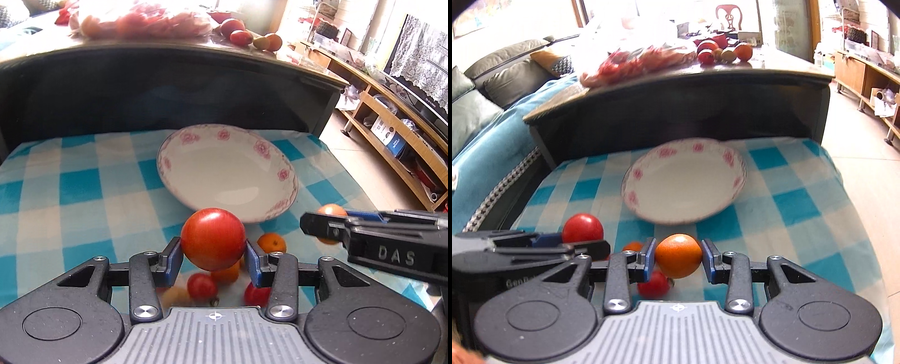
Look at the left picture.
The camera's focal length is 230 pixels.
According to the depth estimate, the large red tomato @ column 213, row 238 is 12.5 cm from the camera.
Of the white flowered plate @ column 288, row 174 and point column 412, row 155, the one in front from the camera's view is the white flowered plate @ column 288, row 174.
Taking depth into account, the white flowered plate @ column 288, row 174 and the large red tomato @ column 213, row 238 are 20.8 cm apart.
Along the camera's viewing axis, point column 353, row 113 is 122.2 cm out.
